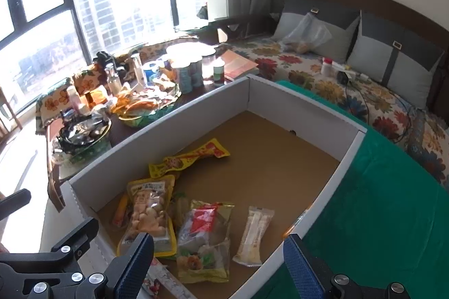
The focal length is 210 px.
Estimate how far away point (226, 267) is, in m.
0.266
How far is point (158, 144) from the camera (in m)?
0.401
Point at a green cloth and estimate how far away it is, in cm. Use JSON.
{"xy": [389, 224], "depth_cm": 31.1}
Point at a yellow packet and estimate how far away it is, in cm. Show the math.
Location: (178, 162)
Edge pixels: (149, 169), (222, 146)
Span in pixels = √((222 - 149)² + (169 - 146)²) = 77 px
Physical span ≈ 16.1 cm
Depth = focal length × physical span / span in pixels = 210 × 16.1 / 77 = 43.9 cm
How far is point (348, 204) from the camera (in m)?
0.350
